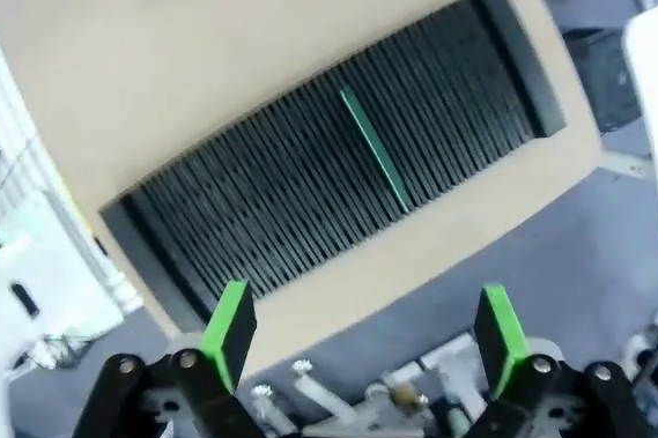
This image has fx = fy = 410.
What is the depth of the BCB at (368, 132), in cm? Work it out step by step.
Actual span ≈ 14.2 cm
Endpoints: (344, 88), (409, 207)
Apparent span = √((409 − 344)² + (207 − 88)²) = 136 px
Depth = focal length × actual span / apparent span = 410 × 14.2 / 136 = 42.8 cm
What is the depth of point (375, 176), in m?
0.427
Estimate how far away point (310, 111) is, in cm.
40.8
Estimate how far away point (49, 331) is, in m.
0.420
